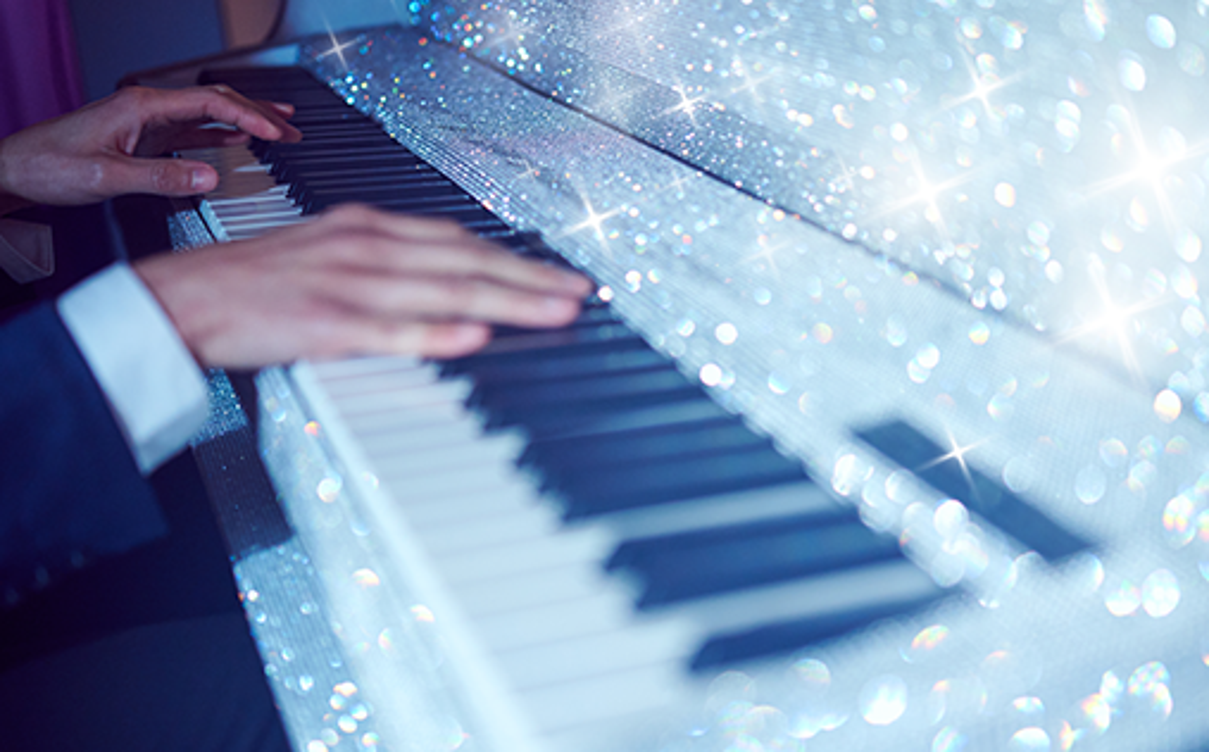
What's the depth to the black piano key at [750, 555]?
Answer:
12.1in from the camera.
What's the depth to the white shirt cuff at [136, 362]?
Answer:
15.5in from the camera.
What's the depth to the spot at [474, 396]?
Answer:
14.5in from the camera.
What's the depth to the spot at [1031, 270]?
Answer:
14.5in from the camera.
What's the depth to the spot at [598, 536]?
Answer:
12.4in from the camera.
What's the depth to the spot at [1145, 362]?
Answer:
13.5in from the camera.
